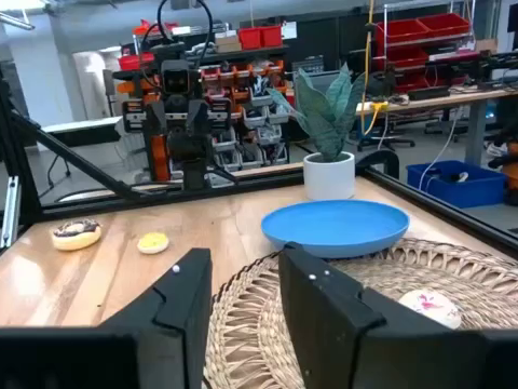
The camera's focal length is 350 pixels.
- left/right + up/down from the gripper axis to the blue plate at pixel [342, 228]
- right 18.1 centimeters, down 16.7 centimeters
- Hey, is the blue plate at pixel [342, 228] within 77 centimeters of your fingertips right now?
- yes
